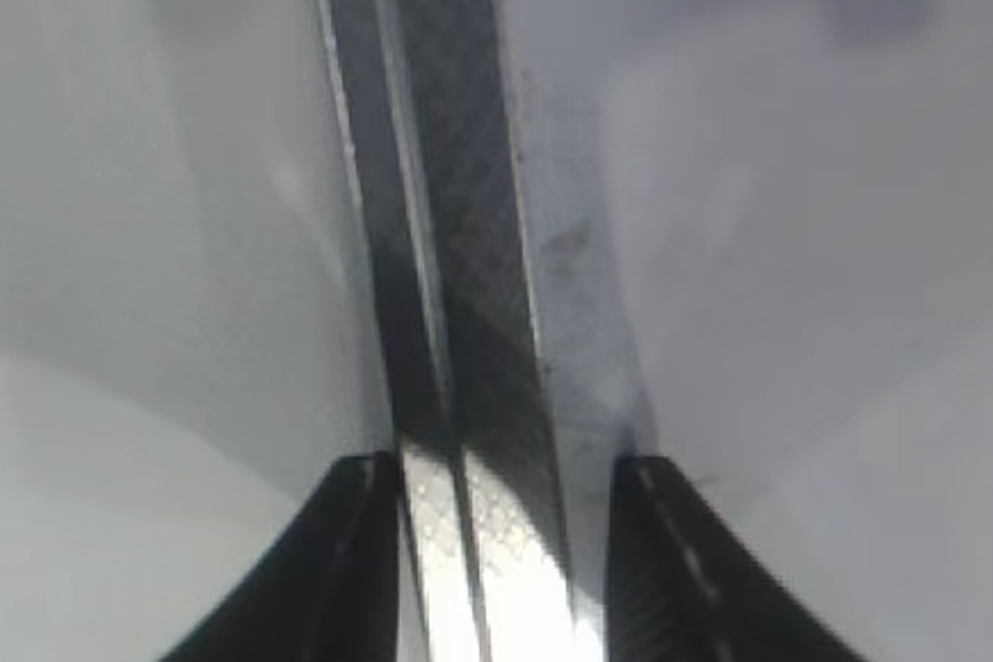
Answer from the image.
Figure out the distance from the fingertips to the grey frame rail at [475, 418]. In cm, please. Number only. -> 1.3
